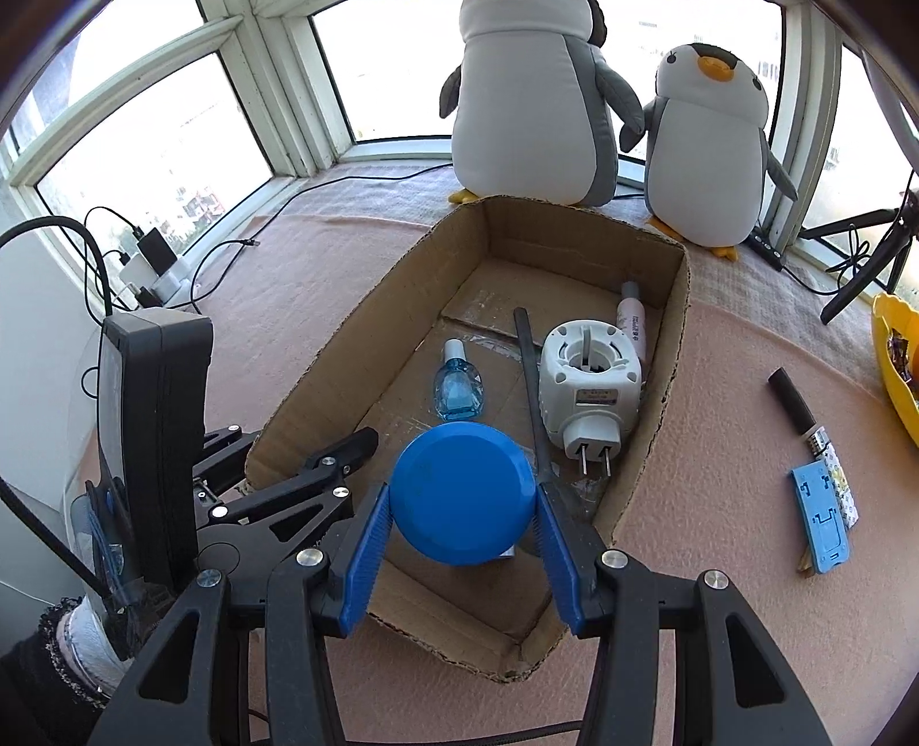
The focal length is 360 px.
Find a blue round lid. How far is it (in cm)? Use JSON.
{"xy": [460, 485], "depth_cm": 11.4}
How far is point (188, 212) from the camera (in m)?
0.388
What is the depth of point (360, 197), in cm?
41.8
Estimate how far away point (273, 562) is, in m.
0.101
